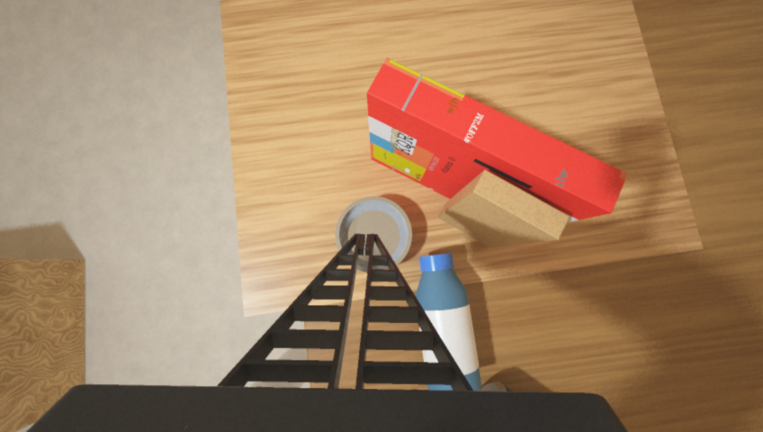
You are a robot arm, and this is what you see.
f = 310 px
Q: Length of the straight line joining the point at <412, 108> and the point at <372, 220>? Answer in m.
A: 0.14
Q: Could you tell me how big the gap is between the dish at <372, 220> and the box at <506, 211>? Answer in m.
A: 0.03
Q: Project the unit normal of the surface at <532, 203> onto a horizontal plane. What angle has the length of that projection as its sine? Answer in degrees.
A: 0
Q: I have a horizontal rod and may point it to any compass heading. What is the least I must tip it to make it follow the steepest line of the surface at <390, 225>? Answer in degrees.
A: 0
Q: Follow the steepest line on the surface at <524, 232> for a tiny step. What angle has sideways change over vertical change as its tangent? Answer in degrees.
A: 0
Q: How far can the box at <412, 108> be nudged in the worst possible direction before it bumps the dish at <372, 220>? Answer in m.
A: 0.03
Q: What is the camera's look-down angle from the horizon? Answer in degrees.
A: 82
